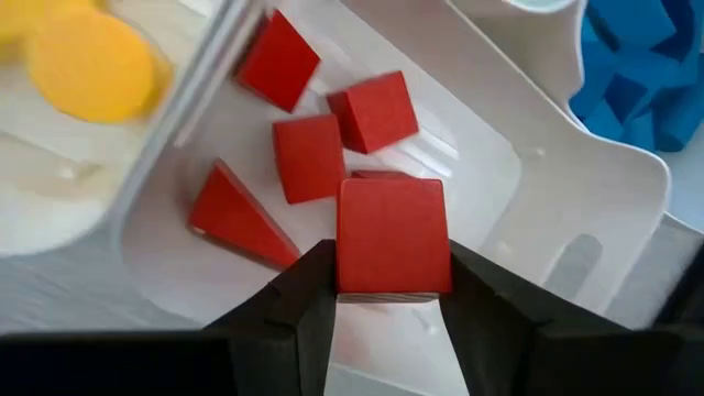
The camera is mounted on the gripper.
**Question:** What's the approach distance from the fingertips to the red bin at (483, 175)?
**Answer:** That'd be 11.9 cm.

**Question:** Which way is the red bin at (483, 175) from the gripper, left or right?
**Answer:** That's right.

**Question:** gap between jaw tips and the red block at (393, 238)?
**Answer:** Roughly 1.7 cm.

